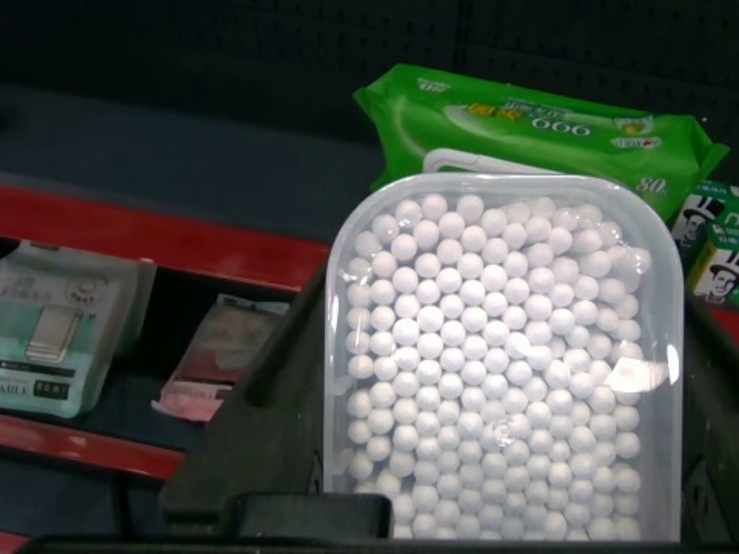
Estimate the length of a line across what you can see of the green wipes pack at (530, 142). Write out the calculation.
True size: about 19.4 cm
Opposite edges: (376, 125), (715, 163)
Size in pixels = sqrt((715 - 376)^2 + (163 - 125)^2) = 341 px
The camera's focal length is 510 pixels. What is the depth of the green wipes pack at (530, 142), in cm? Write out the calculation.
Depth = focal length * true size / size in pixels = 510 * 19.4 / 341 = 29.0 cm
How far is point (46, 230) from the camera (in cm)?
36.7
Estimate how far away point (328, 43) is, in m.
0.579
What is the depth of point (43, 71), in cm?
63.9
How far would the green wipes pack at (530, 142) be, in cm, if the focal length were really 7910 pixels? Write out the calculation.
Depth = focal length * true size / size in pixels = 7910 * 19.4 / 341 = 450.0 cm
